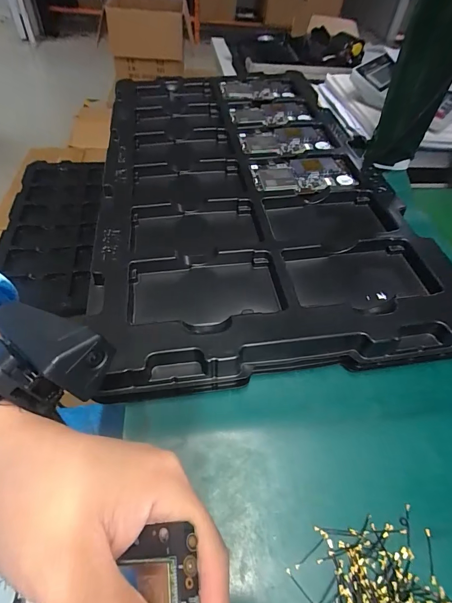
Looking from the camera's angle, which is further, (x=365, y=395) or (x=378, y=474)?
(x=365, y=395)

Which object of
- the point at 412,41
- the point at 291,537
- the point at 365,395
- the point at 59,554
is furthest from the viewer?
the point at 412,41

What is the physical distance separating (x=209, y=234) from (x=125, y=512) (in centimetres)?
29.9

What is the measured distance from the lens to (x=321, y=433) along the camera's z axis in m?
0.241

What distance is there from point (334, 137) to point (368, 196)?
12.9cm

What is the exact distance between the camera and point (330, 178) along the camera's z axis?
1.322ft

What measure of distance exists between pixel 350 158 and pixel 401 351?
0.288 metres

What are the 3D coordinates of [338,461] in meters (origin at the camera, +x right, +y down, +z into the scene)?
(0.079, 0.113, 0.229)

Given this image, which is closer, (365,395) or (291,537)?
(291,537)

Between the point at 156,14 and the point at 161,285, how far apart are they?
1.743 meters

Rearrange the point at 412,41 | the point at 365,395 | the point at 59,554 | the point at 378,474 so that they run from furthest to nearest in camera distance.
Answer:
the point at 412,41
the point at 365,395
the point at 378,474
the point at 59,554

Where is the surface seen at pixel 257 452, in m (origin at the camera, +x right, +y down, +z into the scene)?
(0.022, 0.107, 0.231)

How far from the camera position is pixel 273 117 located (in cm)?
50.1

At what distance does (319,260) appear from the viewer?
0.330 meters

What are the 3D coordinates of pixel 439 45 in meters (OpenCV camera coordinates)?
(0.224, -0.269, 0.341)

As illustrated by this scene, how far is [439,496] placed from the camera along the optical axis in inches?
8.60

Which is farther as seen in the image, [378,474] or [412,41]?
[412,41]

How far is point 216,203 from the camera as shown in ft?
1.190

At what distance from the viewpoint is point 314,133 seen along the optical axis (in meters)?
0.468

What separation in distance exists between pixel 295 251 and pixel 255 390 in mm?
142

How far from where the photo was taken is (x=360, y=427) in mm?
245

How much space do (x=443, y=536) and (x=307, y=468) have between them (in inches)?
3.48

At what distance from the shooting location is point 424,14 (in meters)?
0.334
